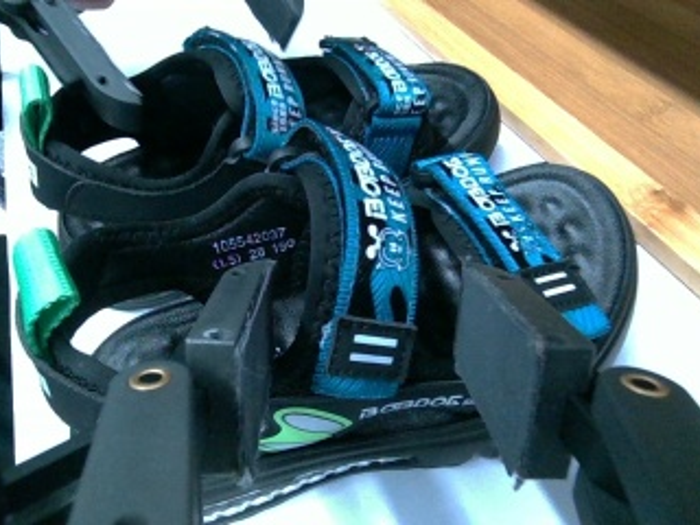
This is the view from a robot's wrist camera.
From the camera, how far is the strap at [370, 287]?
98 millimeters or so.

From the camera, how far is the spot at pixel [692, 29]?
257 millimeters or so.

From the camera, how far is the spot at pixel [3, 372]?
287 millimeters or so.

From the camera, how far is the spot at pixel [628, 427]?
58 millimeters or so.

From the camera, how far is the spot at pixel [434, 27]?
279 millimeters or so.

